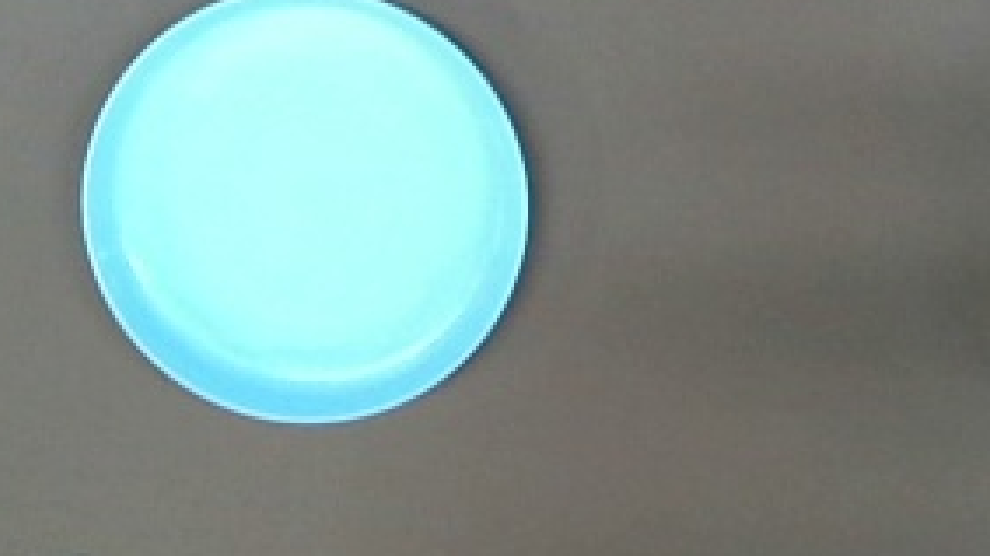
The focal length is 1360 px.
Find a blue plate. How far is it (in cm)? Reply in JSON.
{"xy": [306, 201], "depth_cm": 58.2}
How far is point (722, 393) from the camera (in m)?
0.605
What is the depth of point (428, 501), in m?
0.606
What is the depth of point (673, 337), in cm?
60.1
